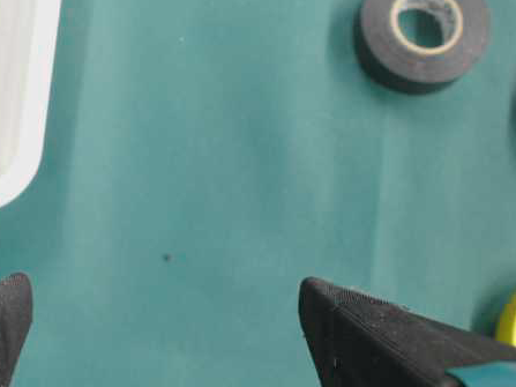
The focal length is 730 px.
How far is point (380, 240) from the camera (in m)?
0.376
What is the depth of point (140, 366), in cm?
36.4
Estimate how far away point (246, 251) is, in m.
0.373
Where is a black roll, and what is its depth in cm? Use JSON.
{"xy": [406, 67], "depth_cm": 37.0}
